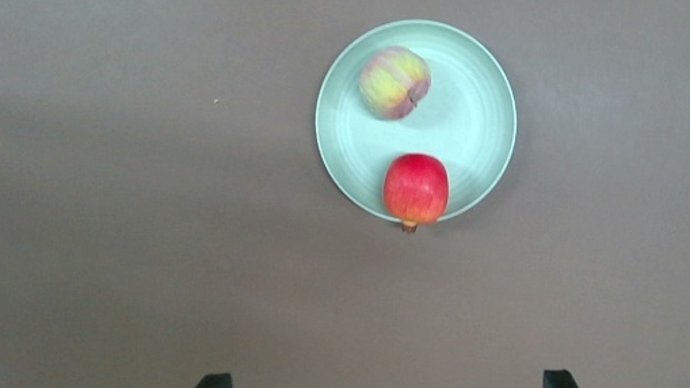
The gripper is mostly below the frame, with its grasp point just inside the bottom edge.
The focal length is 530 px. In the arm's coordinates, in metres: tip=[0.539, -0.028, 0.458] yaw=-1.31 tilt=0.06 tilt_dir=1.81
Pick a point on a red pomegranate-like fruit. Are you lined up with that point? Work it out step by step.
Red pomegranate-like fruit: pixel (416, 189)
Spot straight below the gripper: (430, 204)
Offset right in the image ≈ -0.014 m
Offset up in the image ≈ 0.017 m
Image right, in the arm's axes = (cos(yaw), sin(yaw)) = (cos(-1.31), sin(-1.31)) = (0.258, -0.966)
Image up, in the arm's axes = (-sin(yaw), cos(yaw)) = (0.966, 0.258)
Move = offset right * image right + offset up * image up = -0.014 * (0.258, -0.966) + 0.017 * (0.966, 0.258) = (0.013, 0.018) m
Goal = tip + move = (0.539, -0.028) + (0.013, 0.018) = (0.552, -0.010) m
Distance to move = sqrt(0.013^2 + 0.018^2) = 0.022 m
Lined up (within 0.02 m)? 0.022 >= 0.02, so no
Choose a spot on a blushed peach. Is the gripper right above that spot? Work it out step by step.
Blushed peach: pixel (395, 82)
Spot straight below the gripper: (430, 204)
Offset right in the image ≈ -0.035 m
Offset up in the image ≈ 0.127 m
Image right, in the arm's axes = (cos(yaw), sin(yaw)) = (cos(-1.31), sin(-1.31)) = (0.258, -0.966)
Image up, in the arm's axes = (-sin(yaw), cos(yaw)) = (0.966, 0.258)
Move = offset right * image right + offset up * image up = -0.035 * (0.258, -0.966) + 0.127 * (0.966, 0.258) = (0.114, 0.067) m
Goal = tip + move = (0.539, -0.028) + (0.114, 0.067) = (0.653, 0.039) m
Distance to move = sqrt(0.114^2 + 0.067^2) = 0.132 m
Lined up (within 0.02 m)? 0.132 >= 0.02, so no
